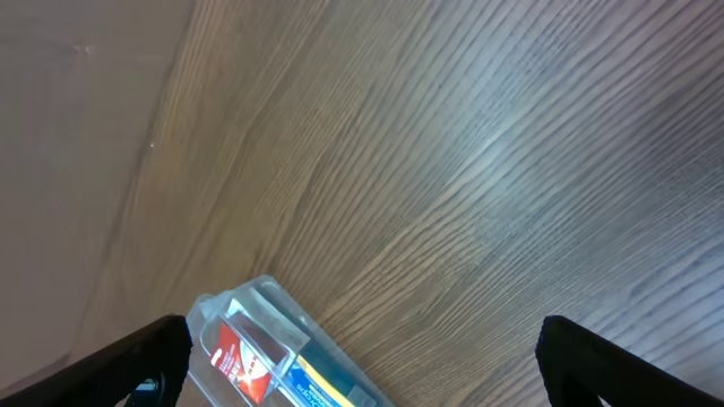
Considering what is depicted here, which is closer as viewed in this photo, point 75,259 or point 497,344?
point 497,344

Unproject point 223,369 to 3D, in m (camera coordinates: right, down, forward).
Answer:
(-0.171, 0.212, 0.462)

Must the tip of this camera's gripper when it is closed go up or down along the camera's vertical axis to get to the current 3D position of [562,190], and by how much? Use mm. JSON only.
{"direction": "up", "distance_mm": 44}

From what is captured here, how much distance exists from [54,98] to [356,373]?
487mm

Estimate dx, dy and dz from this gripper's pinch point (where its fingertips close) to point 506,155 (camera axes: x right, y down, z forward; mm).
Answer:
(127, -75, 221)

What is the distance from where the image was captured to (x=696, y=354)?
28.2cm

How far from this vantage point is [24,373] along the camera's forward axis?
2.696 feet

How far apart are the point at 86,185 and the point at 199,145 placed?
0.21 metres

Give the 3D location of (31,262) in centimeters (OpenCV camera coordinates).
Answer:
(-53.1, 9.9, 58.9)

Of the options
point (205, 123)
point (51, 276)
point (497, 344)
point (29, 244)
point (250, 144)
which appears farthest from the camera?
point (51, 276)

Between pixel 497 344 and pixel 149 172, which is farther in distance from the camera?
pixel 149 172

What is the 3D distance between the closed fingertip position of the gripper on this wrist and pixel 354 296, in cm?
34.4

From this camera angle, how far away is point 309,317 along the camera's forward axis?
1.542 feet

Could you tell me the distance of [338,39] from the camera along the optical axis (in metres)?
0.36

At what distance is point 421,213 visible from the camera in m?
0.37

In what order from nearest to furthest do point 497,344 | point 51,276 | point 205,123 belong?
point 497,344 → point 205,123 → point 51,276

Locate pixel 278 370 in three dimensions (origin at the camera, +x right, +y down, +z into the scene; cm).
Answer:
(-9.5, 19.9, 43.3)

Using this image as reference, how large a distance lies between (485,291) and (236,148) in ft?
1.10

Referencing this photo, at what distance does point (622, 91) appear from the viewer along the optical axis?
0.27 m

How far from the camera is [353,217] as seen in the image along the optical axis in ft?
1.33

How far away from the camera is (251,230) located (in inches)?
19.15

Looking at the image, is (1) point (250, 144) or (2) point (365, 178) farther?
(1) point (250, 144)

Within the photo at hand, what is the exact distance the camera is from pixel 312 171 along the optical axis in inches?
16.41

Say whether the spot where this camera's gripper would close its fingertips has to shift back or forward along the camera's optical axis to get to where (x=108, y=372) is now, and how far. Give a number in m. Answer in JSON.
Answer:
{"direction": "back", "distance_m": 0.028}

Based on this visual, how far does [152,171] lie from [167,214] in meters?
0.07

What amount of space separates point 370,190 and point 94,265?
0.63 meters

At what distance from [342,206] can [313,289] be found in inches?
4.79
